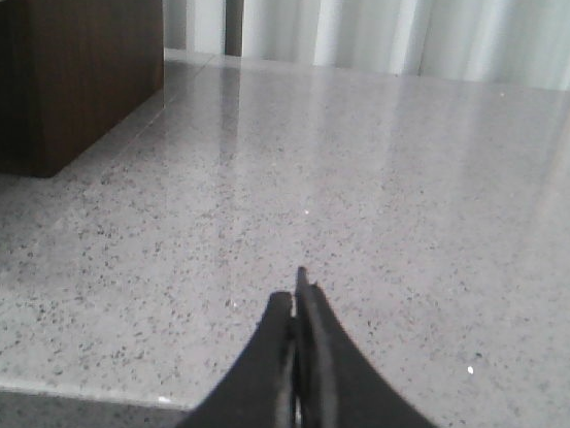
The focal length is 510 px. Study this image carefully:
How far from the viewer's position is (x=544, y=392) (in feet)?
0.727

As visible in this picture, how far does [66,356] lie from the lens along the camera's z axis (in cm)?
21.6

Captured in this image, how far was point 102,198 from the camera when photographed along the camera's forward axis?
334mm

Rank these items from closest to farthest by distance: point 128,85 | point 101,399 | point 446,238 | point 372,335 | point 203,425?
1. point 203,425
2. point 101,399
3. point 372,335
4. point 446,238
5. point 128,85

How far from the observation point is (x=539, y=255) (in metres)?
0.322

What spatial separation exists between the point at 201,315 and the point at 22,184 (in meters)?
0.178

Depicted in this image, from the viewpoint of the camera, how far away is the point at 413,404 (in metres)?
0.210

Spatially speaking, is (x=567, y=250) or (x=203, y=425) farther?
(x=567, y=250)

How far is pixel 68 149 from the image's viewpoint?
0.367m

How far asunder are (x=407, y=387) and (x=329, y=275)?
8.0 centimetres

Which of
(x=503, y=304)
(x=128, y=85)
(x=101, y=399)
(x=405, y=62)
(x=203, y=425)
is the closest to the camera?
(x=203, y=425)

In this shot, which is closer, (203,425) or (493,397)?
(203,425)

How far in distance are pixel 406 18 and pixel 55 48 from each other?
53.8 cm

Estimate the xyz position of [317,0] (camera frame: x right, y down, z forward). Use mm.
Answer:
(47, -305, 715)

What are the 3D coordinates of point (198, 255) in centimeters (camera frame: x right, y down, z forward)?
(-4.9, 2.3, 28.7)

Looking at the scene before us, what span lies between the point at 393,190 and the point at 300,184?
7.2 centimetres

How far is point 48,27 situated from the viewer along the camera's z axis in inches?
12.49

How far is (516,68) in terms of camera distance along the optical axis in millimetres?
747

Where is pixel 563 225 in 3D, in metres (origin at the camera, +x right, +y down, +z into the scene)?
(0.197, 0.008, 0.361)

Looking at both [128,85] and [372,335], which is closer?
[372,335]

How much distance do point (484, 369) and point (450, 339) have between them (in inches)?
0.80

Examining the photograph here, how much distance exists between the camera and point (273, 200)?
0.354 m

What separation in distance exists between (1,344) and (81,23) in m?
0.238
